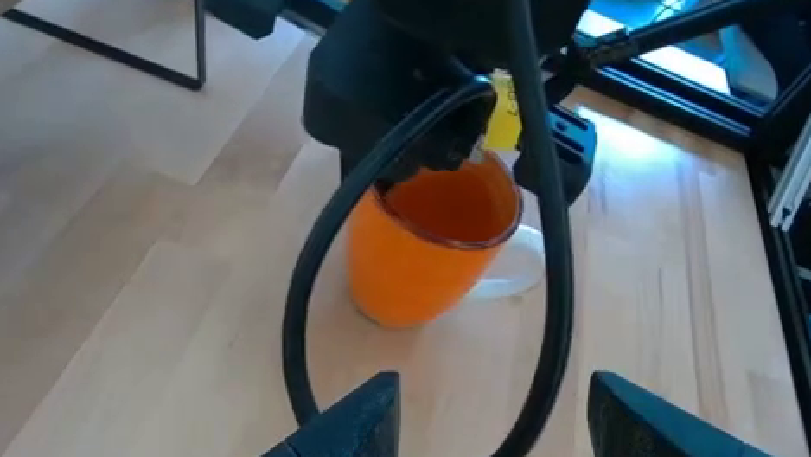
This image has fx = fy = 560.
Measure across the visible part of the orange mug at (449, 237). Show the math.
Actual size ~ 10.4 cm
Endpoints: (347, 269), (521, 216)
Apparent size = sqrt((521 - 347)**2 + (269 - 216)**2) = 182 px
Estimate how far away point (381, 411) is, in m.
0.09
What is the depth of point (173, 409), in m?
0.29
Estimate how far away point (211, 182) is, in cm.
38.1
